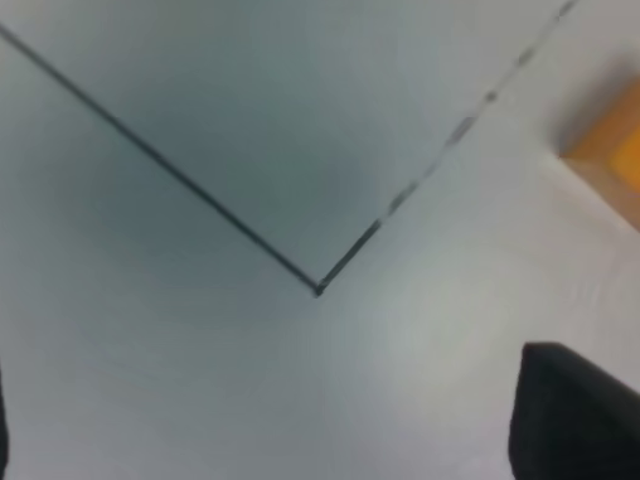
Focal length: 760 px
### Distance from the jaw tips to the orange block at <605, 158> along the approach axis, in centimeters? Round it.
Roughly 14 centimeters

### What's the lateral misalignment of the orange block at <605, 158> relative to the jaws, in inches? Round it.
5 inches to the right

